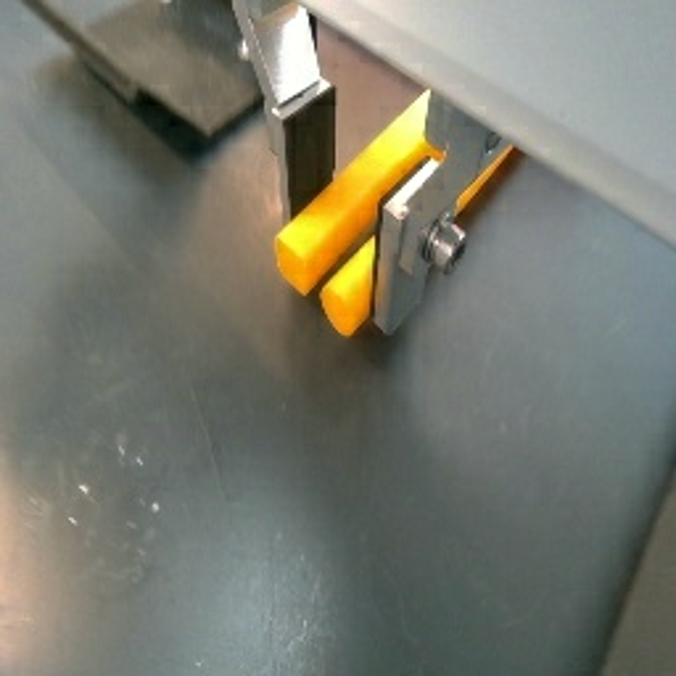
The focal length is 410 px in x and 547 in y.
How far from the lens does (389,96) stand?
0.718 ft

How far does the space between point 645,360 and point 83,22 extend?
1.087 feet

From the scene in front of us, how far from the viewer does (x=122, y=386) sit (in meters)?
0.145

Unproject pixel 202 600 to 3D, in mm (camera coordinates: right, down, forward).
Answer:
(-36, 55, 114)

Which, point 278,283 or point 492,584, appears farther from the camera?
point 278,283

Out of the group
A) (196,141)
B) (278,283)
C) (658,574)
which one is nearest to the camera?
(658,574)

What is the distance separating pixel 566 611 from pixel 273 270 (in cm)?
12.9

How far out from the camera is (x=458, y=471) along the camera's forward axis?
130 millimetres

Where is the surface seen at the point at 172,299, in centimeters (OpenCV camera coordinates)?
(-6.2, -1.1, 16.1)

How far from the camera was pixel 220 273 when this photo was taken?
0.167 metres

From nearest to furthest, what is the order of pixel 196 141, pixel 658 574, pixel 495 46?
pixel 495 46, pixel 658 574, pixel 196 141

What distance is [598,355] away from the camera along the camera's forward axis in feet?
0.485

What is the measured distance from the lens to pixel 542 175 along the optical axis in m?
0.190

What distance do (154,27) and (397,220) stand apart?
0.211 m

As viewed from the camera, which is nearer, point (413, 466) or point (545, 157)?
point (545, 157)

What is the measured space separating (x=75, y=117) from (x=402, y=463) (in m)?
0.213

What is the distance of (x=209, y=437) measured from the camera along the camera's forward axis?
0.136m

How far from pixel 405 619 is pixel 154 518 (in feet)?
0.252

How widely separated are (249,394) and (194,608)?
0.052 m

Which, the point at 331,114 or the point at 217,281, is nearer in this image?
the point at 331,114

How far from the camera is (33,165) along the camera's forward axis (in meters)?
0.198

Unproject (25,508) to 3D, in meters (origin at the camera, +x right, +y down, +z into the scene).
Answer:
(-0.094, 0.040, 0.126)

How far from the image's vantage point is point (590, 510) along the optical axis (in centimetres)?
12.4
